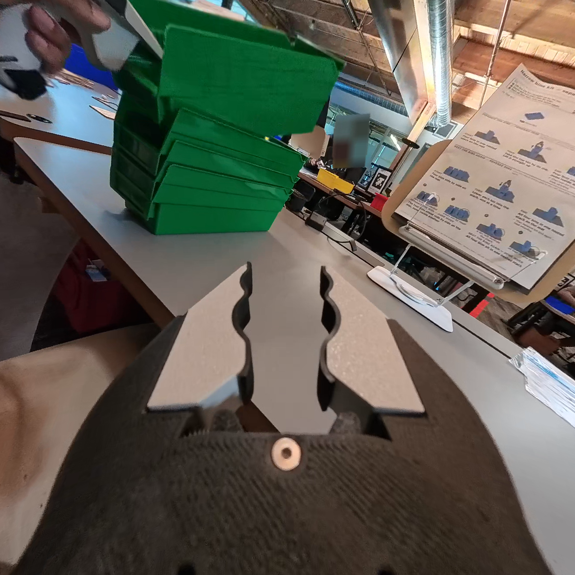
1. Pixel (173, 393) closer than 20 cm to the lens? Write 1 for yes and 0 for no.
1
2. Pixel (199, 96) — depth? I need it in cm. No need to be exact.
approx. 25 cm
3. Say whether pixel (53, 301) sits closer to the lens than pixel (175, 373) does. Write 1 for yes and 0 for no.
0
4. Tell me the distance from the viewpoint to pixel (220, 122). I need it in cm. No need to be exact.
approx. 29 cm
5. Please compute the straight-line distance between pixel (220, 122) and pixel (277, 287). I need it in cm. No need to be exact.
approx. 22 cm
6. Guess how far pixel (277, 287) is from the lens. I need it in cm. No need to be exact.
approx. 37 cm
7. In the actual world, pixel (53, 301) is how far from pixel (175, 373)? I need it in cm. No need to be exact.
approx. 112 cm
